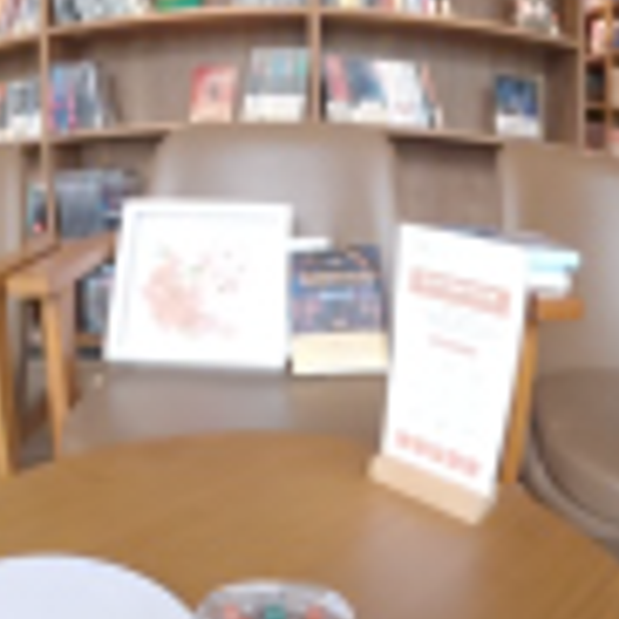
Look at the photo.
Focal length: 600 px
more distant: pixel x=166, y=418 or pixel x=472, y=78:
pixel x=472, y=78
lens-to-pixel x=561, y=51 distance (cm):
189
Distance (pixel x=561, y=51, pixel x=472, y=37) (cm):
33
